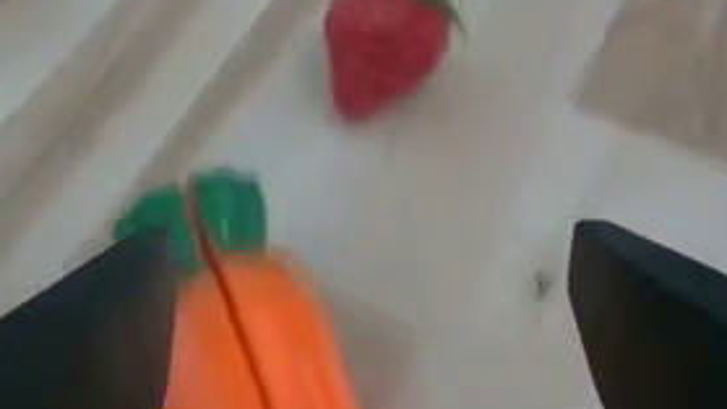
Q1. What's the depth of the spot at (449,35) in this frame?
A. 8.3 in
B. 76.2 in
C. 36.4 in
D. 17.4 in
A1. A

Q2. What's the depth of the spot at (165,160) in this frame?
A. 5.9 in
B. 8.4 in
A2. B

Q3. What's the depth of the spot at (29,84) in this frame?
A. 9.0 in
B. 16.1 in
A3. A

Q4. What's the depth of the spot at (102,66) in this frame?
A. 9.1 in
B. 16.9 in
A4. A

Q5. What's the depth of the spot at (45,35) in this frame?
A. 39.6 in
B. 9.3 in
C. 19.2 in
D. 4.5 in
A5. B

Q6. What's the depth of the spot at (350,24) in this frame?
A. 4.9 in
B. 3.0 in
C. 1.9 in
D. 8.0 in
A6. D

